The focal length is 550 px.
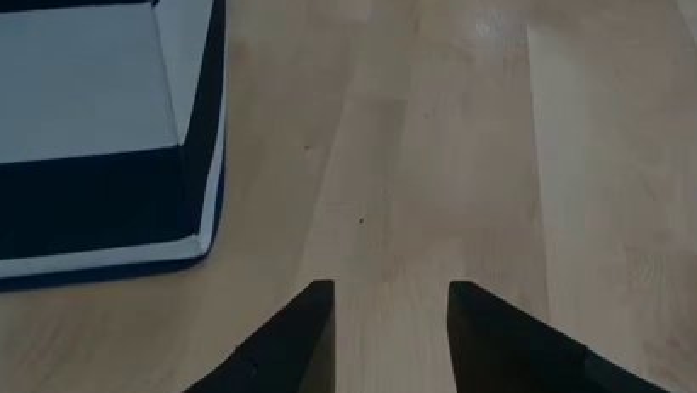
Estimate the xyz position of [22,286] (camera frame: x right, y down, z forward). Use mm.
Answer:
(-172, 48, 287)

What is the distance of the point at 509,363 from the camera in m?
0.076

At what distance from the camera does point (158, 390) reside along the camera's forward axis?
0.250m

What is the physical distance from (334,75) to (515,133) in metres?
0.140

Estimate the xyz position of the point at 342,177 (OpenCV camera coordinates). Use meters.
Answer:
(-0.004, -0.011, 0.344)

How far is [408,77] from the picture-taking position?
415 mm

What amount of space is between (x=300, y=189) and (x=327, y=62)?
0.137m

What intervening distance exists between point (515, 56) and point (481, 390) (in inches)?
15.20

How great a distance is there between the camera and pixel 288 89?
407 mm

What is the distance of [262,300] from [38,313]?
11.7 centimetres

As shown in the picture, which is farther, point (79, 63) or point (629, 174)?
point (629, 174)

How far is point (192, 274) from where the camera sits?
0.295m

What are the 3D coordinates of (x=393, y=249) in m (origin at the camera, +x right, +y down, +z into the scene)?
(0.025, 0.029, 0.305)

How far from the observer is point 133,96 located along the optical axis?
7.89 inches

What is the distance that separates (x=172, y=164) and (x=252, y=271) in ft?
0.289

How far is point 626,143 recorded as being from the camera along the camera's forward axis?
0.359 meters

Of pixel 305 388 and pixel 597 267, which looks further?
pixel 597 267

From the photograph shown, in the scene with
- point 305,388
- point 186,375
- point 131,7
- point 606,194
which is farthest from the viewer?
point 606,194

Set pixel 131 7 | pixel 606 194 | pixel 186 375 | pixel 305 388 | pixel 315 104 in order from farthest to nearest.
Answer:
1. pixel 315 104
2. pixel 606 194
3. pixel 186 375
4. pixel 131 7
5. pixel 305 388

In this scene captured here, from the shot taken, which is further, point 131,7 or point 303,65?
point 303,65

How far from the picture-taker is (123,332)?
271 mm

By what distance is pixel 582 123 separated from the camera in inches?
14.77

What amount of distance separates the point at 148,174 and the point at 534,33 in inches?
13.64
